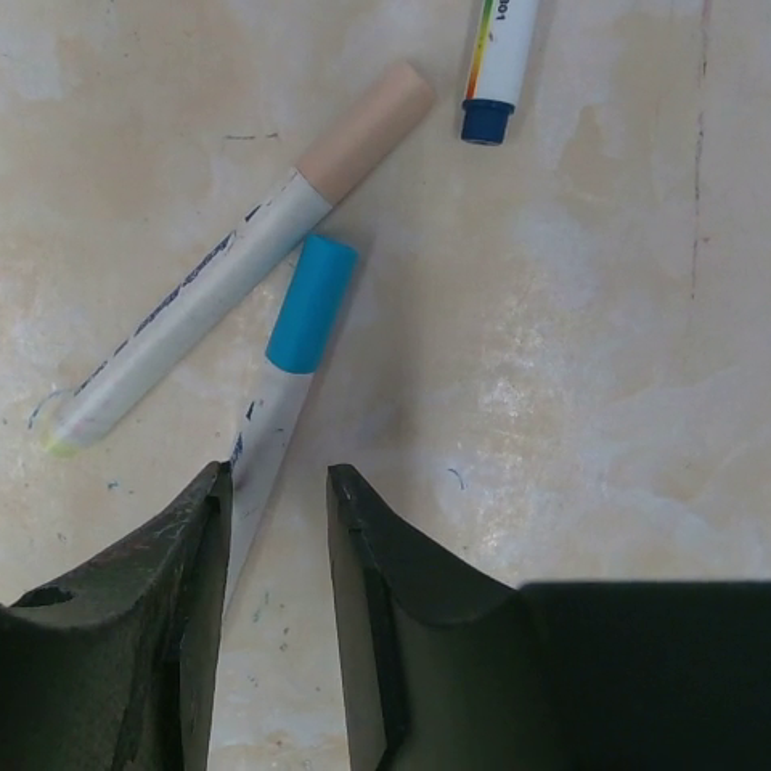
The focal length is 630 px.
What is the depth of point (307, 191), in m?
0.14
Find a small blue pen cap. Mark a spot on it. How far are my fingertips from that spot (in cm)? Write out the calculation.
Where the fingertips would meet: at (281, 476), depth ≈ 14.9 cm
Small blue pen cap: at (323, 272), depth ≈ 13.8 cm
Forward = object depth − fingertip depth = 13.8 − 14.9 = -1.1 cm
Right of the fingertips ≈ 1.0 cm
Down from the fingertips ≈ -4.6 cm
Total distance = √(forward² + right² + down²) = √((-1.1)² + 1.0² + (-4.6)²) = 4.8 cm
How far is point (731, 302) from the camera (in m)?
0.14
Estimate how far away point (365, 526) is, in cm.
10.4
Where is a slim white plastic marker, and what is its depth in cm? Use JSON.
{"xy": [395, 105], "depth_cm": 13.6}
